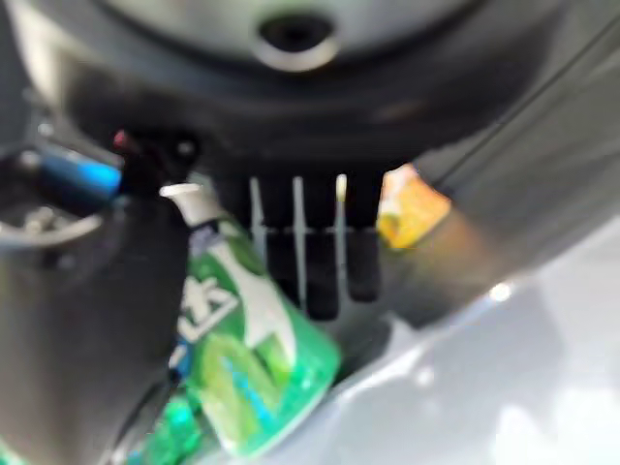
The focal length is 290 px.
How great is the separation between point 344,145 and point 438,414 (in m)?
0.054

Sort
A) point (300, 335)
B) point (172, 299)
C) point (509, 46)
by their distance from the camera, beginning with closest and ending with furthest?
1. point (509, 46)
2. point (172, 299)
3. point (300, 335)

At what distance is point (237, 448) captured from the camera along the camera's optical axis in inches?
3.27

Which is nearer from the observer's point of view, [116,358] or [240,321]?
[116,358]

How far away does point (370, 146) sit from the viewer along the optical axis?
0.063 meters

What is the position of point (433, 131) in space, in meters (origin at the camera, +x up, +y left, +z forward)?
(0.022, -0.025, 0.059)

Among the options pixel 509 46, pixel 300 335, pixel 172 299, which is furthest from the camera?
pixel 300 335

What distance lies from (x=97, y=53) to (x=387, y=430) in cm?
8.1

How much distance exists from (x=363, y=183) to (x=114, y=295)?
7.8cm

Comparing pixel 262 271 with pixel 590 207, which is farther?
pixel 262 271

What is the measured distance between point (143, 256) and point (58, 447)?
0.044 meters

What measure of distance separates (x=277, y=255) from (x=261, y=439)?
0.060 m

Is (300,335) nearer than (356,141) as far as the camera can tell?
No

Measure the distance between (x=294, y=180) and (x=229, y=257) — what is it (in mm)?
33

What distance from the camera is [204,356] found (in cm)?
8.5

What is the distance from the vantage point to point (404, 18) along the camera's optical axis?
0.145 ft

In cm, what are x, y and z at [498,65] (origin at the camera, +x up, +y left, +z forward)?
(3.0, -3.2, 4.9)

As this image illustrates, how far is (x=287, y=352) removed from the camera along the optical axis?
86 millimetres

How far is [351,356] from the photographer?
89 millimetres

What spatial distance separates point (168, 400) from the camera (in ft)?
0.261

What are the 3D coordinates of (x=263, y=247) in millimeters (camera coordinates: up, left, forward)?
(-2, 18, 114)

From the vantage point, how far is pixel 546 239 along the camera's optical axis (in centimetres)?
6.4

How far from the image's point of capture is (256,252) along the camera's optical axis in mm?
102
